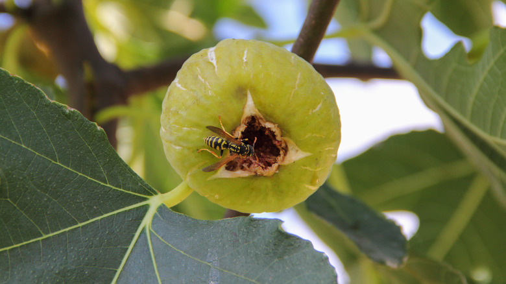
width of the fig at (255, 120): 5 centimeters
